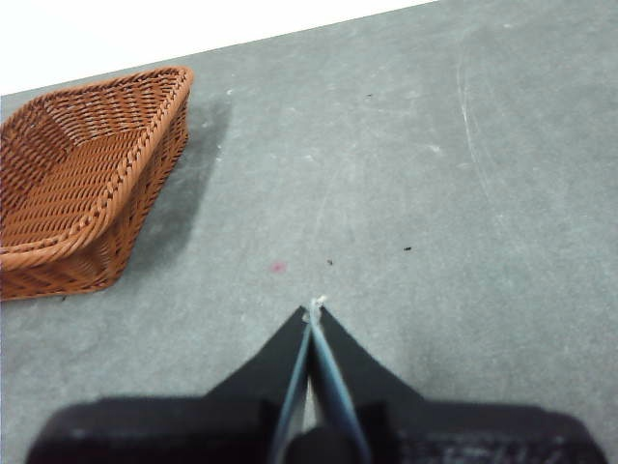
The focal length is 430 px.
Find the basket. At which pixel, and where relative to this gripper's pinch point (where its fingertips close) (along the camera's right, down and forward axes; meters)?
(78, 193), offset (-0.223, -0.060, 0.277)

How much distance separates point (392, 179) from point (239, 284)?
148mm

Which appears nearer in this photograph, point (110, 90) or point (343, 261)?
point (343, 261)

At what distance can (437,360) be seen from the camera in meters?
0.227

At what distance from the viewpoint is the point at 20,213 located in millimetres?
403

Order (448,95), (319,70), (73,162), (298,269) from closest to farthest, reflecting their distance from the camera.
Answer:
(298,269), (448,95), (73,162), (319,70)

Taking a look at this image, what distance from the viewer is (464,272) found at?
26.6cm

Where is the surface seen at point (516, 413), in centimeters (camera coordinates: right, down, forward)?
(2.6, 2.4, 5.8)

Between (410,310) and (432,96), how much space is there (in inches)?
10.46

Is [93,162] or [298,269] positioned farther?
[93,162]

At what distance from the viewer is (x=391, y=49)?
0.548 m

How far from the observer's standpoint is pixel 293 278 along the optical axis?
0.287 m

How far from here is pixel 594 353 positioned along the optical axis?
214 mm

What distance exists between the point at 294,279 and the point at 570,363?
16.0 cm

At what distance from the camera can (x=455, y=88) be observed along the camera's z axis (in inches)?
17.31

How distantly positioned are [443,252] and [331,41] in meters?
0.443

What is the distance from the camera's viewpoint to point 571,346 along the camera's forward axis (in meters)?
0.219

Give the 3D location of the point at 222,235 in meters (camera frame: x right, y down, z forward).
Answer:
(-0.072, 0.004, 0.335)
